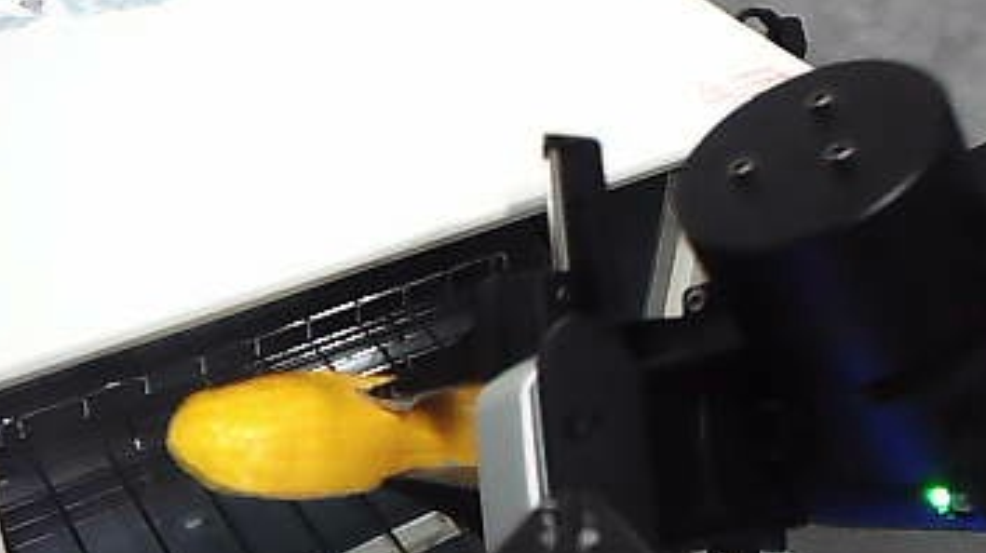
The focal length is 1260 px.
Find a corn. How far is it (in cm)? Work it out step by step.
Location: (300, 434)
Endpoints: (320, 370), (329, 498)
Size in pixels = √((329 - 320)² + (498 - 370)²) = 128 px
Physical size ≈ 4.1 cm
Distance = focal length × physical size / size in pixels = 1260 × 4.1 / 128 = 40.4 cm
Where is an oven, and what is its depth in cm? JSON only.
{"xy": [216, 115], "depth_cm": 42.5}
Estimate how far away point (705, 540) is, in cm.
30.3
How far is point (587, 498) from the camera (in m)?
0.129
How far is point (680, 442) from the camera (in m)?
0.298
